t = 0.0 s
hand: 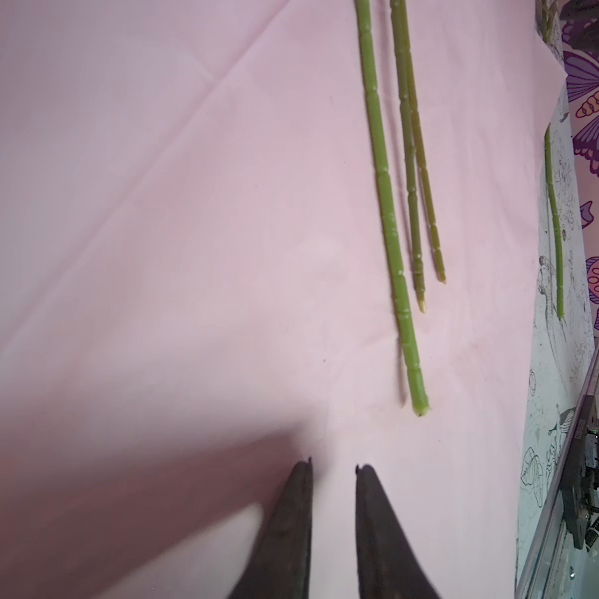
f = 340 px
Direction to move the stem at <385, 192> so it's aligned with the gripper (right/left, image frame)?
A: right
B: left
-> B: left
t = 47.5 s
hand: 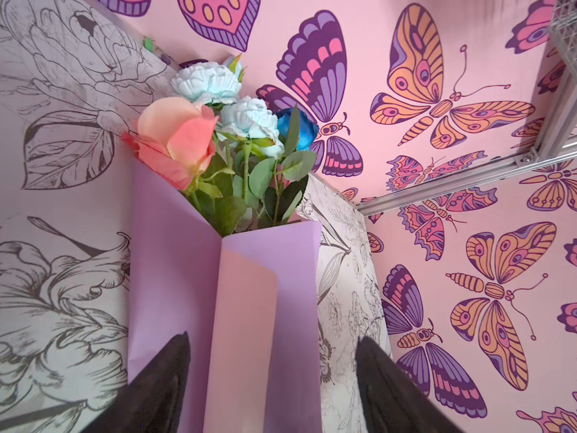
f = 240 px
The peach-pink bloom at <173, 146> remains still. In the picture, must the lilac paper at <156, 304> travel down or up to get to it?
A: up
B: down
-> A: up
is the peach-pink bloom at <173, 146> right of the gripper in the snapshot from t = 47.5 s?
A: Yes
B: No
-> B: No
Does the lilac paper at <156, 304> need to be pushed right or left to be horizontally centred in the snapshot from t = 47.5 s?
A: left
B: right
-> B: right
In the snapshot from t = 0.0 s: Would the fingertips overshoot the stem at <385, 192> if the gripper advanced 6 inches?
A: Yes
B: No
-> A: Yes
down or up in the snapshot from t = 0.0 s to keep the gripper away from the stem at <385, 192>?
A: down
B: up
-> A: down
